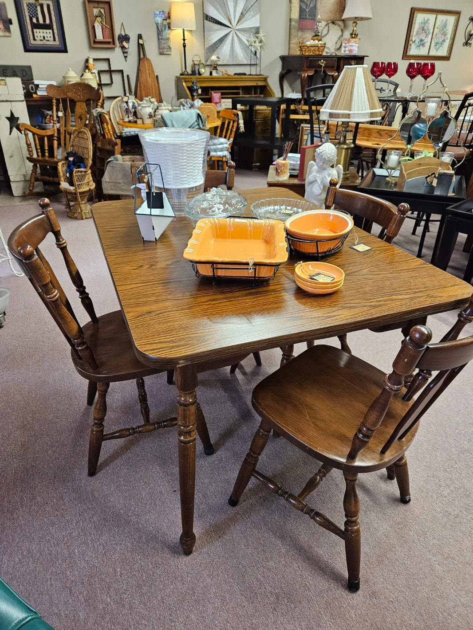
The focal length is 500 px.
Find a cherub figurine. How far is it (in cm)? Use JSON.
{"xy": [321, 174], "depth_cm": 200.5}
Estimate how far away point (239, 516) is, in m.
1.62
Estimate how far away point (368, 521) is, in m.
1.61
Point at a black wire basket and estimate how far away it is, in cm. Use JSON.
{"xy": [318, 245], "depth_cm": 151.0}
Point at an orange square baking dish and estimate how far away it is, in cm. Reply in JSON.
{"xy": [236, 248], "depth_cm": 151.0}
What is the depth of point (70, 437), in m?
1.87
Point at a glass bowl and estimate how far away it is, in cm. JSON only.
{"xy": [280, 208], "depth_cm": 181.5}
